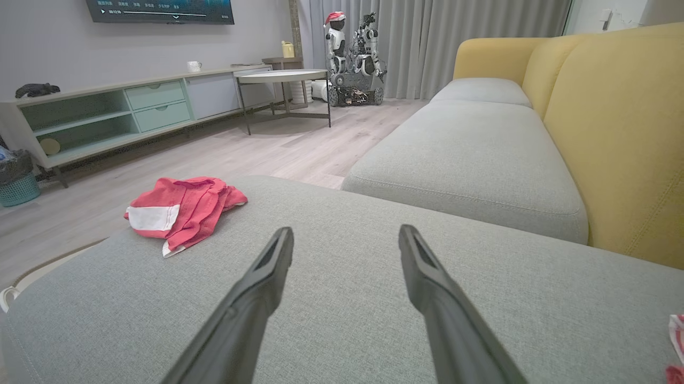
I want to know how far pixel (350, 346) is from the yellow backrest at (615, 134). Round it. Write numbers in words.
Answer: seventy-one centimetres
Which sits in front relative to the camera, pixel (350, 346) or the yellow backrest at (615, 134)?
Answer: pixel (350, 346)
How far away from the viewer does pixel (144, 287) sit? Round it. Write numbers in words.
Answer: thirty-three centimetres
